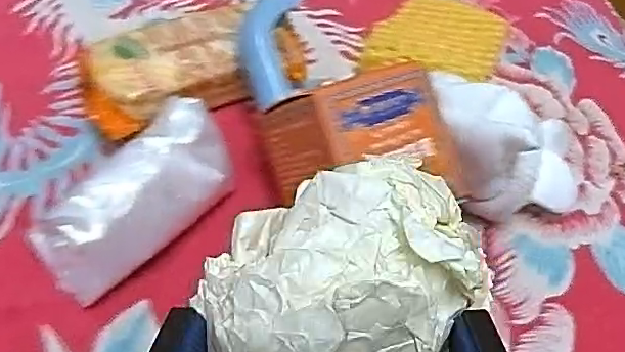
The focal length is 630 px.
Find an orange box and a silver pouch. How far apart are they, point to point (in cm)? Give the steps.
Orange box: pixel (359, 127), depth ≈ 18.8 cm
Silver pouch: pixel (135, 199), depth ≈ 18.6 cm
Offset across the image ≈ 7.1 cm
Depth offset = 18.8 - 18.6 = 0.2 cm
Straight-line distance = √(offset across the image² + depth offset²) = √(7.1² + 0.2²) = 7.1 cm
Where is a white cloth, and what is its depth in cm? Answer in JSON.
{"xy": [503, 136], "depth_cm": 20.2}
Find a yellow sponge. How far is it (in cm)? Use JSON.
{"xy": [441, 33], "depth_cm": 30.3}
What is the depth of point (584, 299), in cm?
23.2
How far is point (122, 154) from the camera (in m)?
0.192
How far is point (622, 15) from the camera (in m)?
1.546
